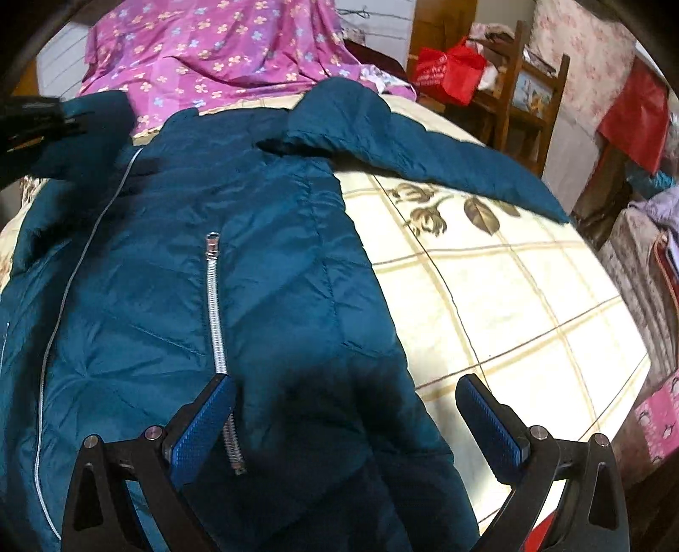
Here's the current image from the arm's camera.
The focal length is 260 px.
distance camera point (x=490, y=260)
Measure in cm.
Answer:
Maybe 20.9 cm.
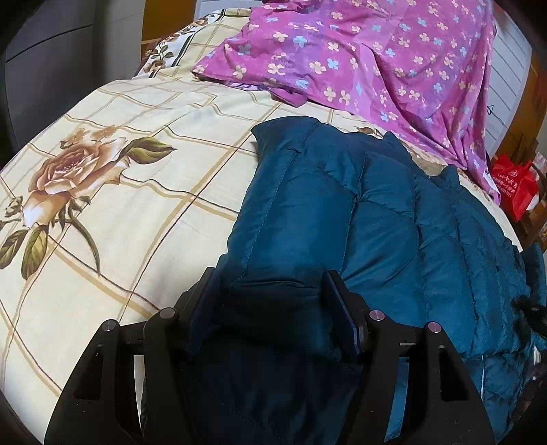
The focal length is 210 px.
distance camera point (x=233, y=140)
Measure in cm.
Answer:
Maybe 24.8 cm.
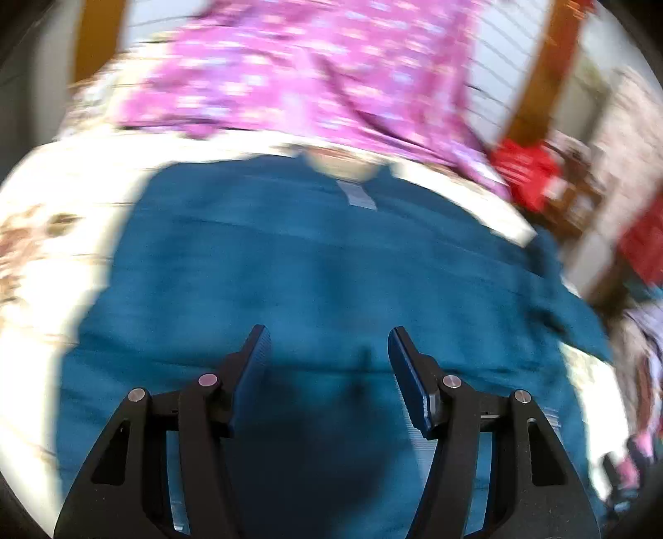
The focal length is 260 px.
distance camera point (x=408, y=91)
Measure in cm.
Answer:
Maybe 69.1 cm.
